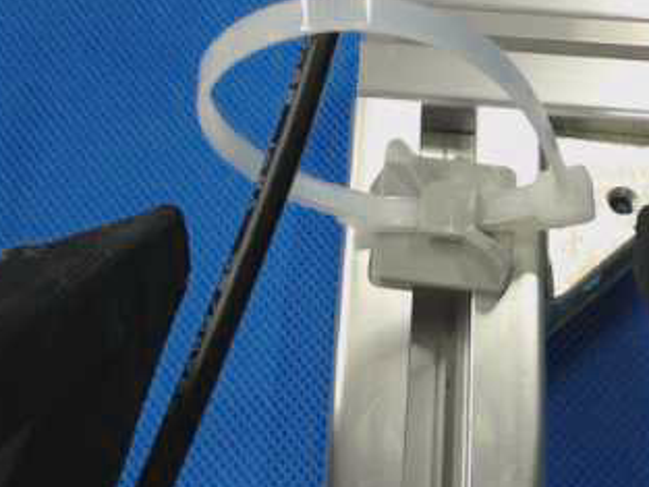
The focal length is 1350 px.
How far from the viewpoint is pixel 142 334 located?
0.145 m

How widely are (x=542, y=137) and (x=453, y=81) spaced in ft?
0.129

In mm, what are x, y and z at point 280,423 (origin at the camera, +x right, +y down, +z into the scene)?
(-7, 28, 215)

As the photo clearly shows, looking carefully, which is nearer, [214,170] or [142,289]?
[142,289]

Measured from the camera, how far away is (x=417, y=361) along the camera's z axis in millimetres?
196

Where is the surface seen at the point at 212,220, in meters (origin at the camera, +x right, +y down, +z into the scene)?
(-0.019, -0.004, 0.231)

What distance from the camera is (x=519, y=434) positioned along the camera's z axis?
0.606 ft

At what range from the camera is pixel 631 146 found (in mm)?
206

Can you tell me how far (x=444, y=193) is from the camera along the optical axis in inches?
7.55

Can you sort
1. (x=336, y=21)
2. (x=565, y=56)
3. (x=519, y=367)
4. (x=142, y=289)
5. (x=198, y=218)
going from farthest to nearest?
1. (x=198, y=218)
2. (x=565, y=56)
3. (x=519, y=367)
4. (x=336, y=21)
5. (x=142, y=289)

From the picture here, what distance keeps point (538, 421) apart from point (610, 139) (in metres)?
0.048

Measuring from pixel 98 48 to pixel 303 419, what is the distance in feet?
0.261

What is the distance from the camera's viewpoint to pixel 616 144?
207mm

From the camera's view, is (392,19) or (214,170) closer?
(392,19)

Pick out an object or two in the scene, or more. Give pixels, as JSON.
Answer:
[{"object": "wire", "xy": [316, 69]}]

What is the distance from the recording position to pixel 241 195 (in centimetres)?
23.3

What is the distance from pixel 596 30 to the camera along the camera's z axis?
0.211 m

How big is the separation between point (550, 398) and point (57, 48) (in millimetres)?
108
